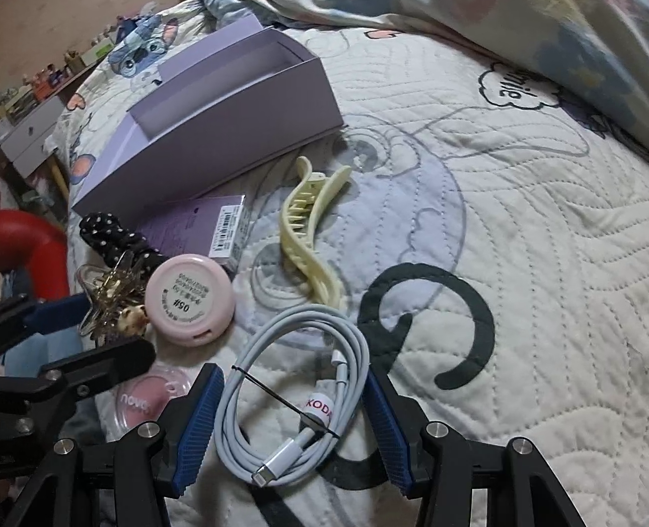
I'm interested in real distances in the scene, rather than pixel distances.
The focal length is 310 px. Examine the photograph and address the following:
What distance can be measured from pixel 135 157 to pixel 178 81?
21.9cm

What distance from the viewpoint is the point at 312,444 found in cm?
10.2

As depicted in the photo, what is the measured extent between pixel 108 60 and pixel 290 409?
0.925 meters

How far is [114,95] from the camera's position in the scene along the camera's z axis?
20.29 inches

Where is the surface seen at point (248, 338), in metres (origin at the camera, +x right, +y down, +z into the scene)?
(-0.039, 0.038, 0.150)

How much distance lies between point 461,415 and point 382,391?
43mm

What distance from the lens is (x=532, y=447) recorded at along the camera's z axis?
0.194 ft

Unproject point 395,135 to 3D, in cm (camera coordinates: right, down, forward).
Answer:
(5.4, -9.7, 21.3)

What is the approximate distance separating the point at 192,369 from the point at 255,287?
57mm

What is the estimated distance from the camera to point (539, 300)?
0.405 feet

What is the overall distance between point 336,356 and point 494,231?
11.3cm

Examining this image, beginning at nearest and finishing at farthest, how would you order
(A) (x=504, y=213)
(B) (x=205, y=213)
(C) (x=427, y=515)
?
(C) (x=427, y=515) → (A) (x=504, y=213) → (B) (x=205, y=213)

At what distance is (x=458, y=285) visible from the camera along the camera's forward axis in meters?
0.140

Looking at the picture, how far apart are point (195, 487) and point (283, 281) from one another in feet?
0.381

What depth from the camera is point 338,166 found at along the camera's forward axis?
0.680ft

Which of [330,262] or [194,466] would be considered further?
[330,262]

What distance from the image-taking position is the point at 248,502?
0.094 meters

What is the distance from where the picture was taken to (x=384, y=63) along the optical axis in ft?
0.892

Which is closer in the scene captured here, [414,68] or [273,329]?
[273,329]

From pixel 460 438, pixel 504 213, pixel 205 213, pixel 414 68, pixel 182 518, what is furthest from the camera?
pixel 414 68

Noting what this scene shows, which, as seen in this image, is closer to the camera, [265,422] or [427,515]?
[427,515]

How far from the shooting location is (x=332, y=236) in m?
0.175

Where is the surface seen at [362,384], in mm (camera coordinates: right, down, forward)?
(15, 45, 108)
